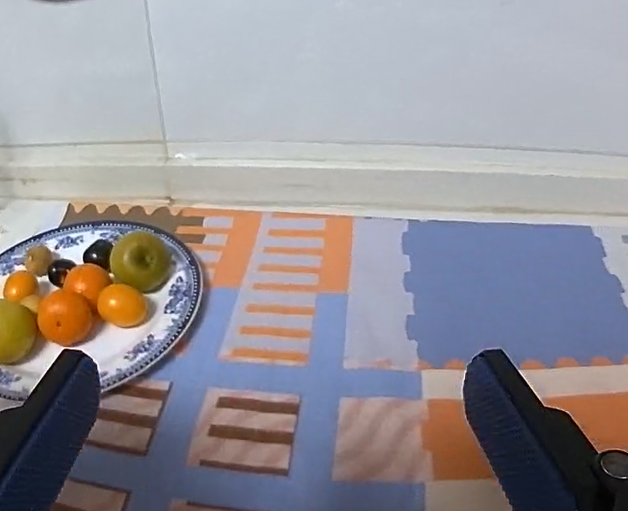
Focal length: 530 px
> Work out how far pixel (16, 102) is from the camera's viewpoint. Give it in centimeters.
The camera is 49.8 centimeters from pixel (16, 102).
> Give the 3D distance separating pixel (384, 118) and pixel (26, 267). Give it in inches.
Roughly 14.0 inches.
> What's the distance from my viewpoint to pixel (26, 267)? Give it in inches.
Close to 16.4 inches.
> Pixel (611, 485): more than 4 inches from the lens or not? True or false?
False.
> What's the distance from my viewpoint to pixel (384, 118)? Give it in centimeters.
The camera is 48.0 centimeters from pixel (384, 118).
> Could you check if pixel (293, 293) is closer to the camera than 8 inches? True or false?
False.
